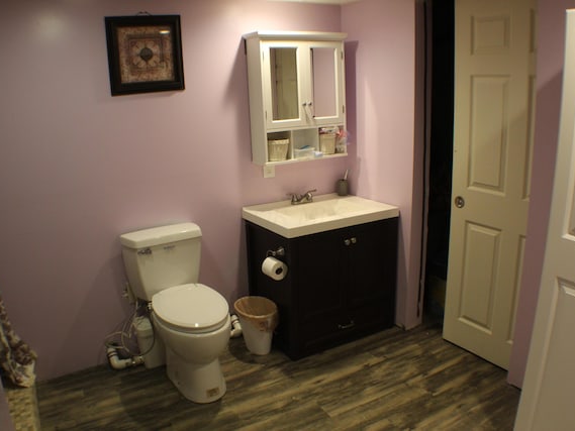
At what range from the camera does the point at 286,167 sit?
3369 millimetres

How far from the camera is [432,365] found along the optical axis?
9.56ft

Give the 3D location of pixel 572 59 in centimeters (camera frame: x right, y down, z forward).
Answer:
(99, -54, 176)

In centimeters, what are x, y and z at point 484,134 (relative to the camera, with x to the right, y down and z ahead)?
(105, -43, 270)

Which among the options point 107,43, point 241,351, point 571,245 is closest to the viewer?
point 571,245

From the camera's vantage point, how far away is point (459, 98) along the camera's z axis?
2.79m

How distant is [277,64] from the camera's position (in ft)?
9.80

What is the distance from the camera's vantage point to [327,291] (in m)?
3.03

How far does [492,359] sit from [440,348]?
12.2 inches

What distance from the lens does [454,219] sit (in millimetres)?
2964

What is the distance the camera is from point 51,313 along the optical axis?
110 inches

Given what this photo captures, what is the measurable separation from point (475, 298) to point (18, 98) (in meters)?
2.68

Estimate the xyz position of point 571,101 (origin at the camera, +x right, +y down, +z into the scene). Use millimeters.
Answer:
(997, -401, 1788)

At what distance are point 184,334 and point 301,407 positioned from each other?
0.71 metres

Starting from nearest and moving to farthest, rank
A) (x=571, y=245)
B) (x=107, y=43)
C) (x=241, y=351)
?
(x=571, y=245)
(x=107, y=43)
(x=241, y=351)

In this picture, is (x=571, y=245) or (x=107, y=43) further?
(x=107, y=43)

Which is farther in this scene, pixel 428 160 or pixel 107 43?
pixel 428 160

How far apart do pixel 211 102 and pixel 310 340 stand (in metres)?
1.54

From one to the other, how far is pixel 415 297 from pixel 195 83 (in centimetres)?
193

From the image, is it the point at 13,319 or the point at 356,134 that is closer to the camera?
the point at 13,319

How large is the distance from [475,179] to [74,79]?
2.21 m

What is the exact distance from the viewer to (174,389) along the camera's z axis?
2770 mm

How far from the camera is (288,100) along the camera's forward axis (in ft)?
10.1
